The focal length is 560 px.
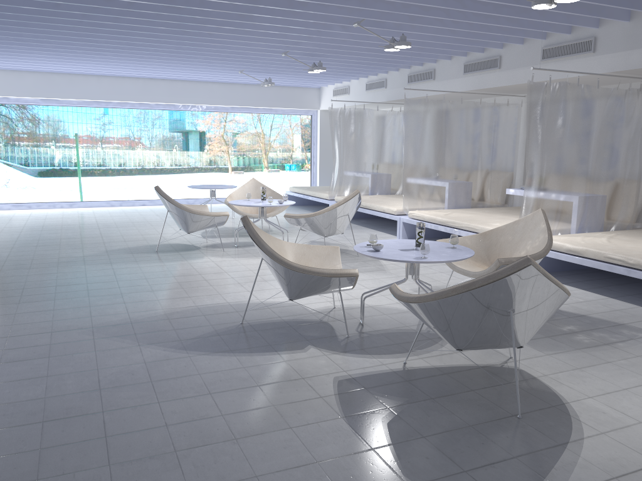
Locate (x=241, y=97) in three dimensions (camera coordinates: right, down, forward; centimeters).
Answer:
(-163, -292, 1134)

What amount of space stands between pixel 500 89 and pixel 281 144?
7.20 metres

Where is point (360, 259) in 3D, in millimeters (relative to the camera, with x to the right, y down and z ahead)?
(431, 210, 6118)

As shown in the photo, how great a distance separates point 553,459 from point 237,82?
1023cm

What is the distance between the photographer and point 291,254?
417 cm

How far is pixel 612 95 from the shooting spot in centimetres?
567

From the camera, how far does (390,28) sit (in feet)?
19.3

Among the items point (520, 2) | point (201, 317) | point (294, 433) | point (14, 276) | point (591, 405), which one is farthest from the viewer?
point (14, 276)

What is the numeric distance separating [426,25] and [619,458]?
4.62 m

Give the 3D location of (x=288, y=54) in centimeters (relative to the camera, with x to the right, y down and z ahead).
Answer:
(-45, -255, 763)

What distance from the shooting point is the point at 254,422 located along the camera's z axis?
2498 millimetres

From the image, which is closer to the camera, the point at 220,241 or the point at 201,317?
the point at 201,317

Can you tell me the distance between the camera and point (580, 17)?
5.57 metres

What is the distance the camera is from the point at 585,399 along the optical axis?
2776 mm

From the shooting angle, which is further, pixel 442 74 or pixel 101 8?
pixel 442 74

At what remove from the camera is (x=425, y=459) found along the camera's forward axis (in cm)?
222

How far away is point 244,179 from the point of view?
44.2ft

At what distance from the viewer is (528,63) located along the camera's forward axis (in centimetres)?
658

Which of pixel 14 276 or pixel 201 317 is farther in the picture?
pixel 14 276

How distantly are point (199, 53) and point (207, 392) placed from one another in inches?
243

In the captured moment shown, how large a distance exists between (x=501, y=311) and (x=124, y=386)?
1.92m

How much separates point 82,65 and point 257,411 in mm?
8312

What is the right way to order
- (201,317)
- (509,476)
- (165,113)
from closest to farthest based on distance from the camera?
1. (509,476)
2. (201,317)
3. (165,113)
